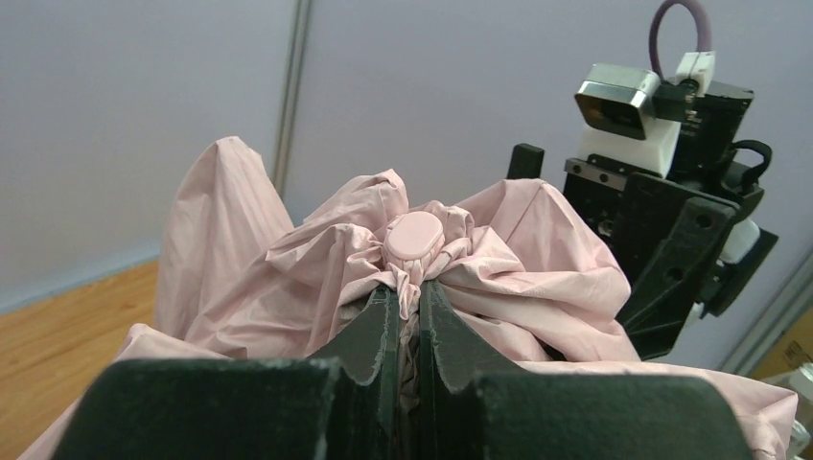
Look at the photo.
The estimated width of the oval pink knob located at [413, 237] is 0.6 in.
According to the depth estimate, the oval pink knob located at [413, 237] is 5.4 in from the camera.
